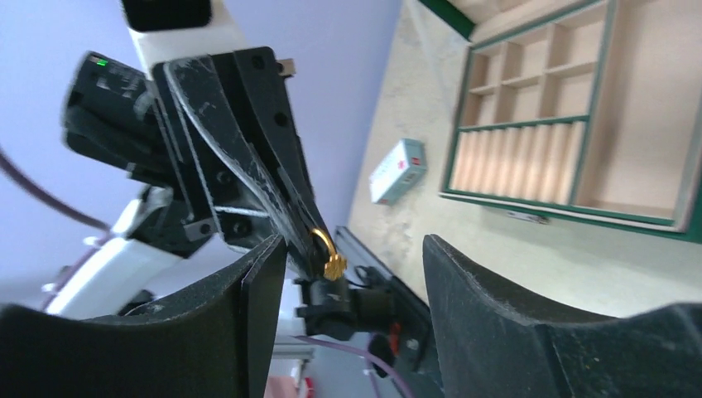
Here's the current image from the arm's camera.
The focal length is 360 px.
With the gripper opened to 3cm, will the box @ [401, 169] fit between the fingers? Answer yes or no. No
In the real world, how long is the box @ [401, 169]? The overall length of the box @ [401, 169] works out to 12.5cm.
